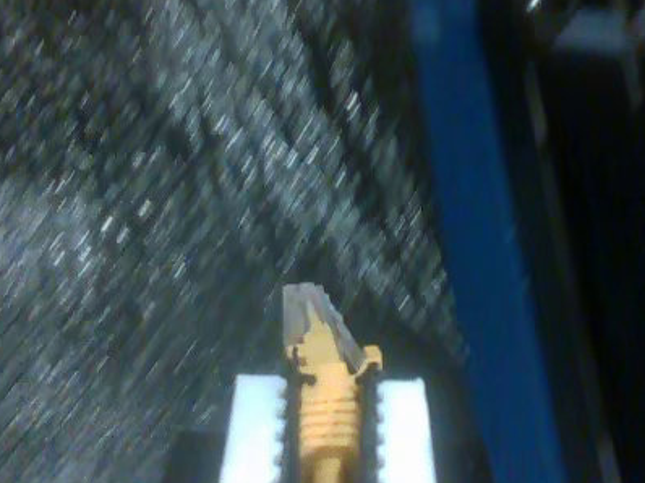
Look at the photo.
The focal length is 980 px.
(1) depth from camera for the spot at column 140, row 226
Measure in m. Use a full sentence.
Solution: The distance between the lens and the spot at column 140, row 226 is 0.479 m.
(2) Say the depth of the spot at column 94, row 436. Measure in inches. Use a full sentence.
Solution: From the lens, the spot at column 94, row 436 is about 17.8 in away.
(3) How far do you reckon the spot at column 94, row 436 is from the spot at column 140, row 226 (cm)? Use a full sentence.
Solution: The 3D distance between the spot at column 94, row 436 and the spot at column 140, row 226 comes to 10.0 cm.
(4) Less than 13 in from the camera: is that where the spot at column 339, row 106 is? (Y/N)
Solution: N
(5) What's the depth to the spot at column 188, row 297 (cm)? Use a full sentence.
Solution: From where the picture was taken, the spot at column 188, row 297 is about 48.2 cm away.
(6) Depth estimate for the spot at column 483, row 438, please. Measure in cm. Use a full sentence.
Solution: The estimated depth of the spot at column 483, row 438 from the camera is 57.0 cm.
